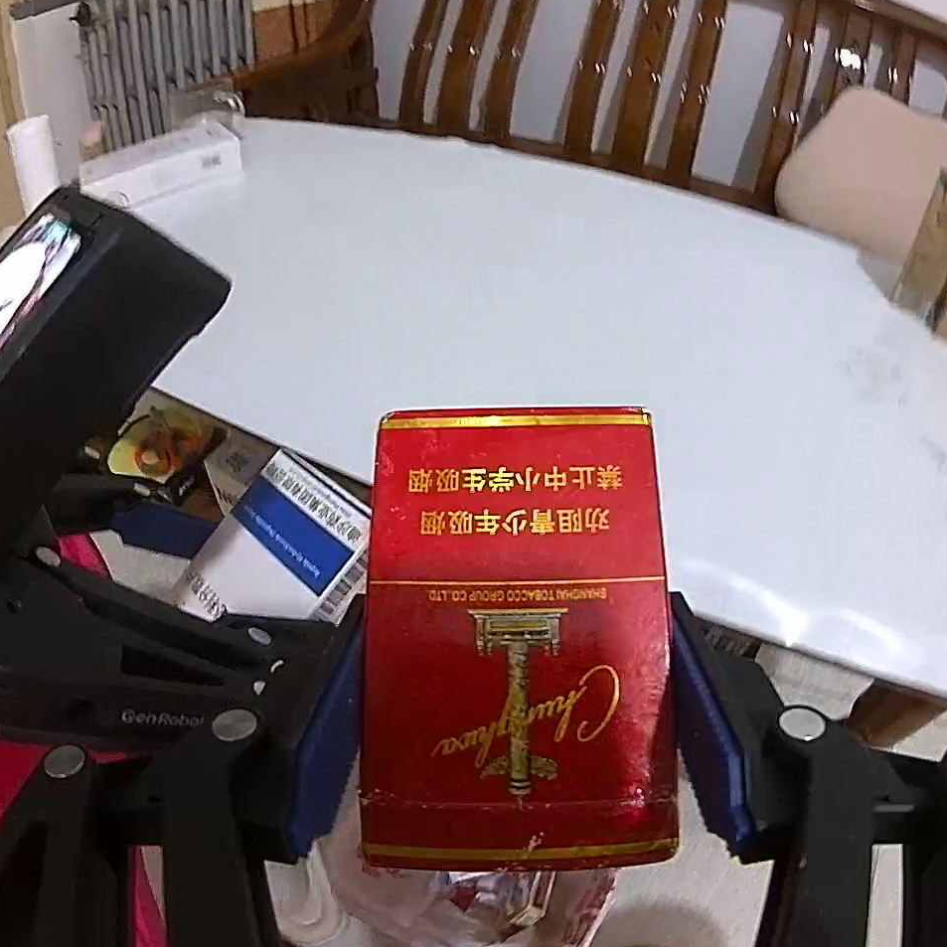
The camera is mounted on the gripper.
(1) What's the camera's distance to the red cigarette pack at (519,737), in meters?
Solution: roughly 0.091 m
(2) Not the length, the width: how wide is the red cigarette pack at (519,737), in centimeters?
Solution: roughly 5.1 cm
